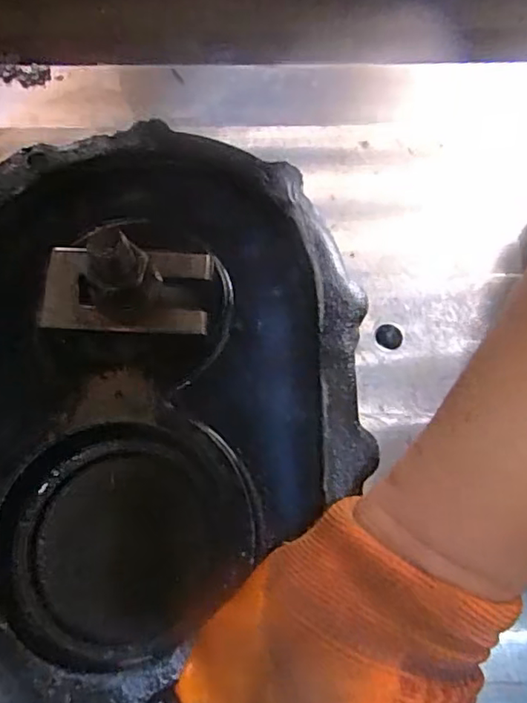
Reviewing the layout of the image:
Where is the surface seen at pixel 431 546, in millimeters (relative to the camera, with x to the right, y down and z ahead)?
(50, 58, 175)

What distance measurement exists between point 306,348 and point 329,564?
103mm

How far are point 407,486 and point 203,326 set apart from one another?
0.377ft

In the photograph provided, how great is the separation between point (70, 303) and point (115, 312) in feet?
0.070

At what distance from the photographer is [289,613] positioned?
0.184 meters

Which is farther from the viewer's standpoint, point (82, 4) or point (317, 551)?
point (82, 4)

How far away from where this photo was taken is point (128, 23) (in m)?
0.608

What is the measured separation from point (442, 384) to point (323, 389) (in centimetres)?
8.0

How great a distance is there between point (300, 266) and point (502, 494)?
15.0 cm

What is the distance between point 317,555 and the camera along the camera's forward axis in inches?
7.59

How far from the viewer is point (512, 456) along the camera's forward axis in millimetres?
159

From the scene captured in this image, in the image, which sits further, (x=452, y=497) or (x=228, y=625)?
(x=228, y=625)

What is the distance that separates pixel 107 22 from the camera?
608 mm

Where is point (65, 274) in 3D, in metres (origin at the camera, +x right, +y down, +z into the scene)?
(-0.089, -0.035, 0.264)

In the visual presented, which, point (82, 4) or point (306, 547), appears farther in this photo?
point (82, 4)

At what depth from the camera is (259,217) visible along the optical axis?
11.50 inches

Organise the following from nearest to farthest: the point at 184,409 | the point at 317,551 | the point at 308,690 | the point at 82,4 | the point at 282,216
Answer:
the point at 308,690
the point at 317,551
the point at 184,409
the point at 282,216
the point at 82,4

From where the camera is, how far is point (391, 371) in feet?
0.997

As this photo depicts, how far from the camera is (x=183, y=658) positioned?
222mm

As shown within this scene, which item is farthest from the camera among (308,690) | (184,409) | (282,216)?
(282,216)

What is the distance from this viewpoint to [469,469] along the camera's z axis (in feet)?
0.550

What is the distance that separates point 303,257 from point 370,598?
0.522 ft

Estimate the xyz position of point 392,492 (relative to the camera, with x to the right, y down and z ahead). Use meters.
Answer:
(0.041, 0.045, 0.187)
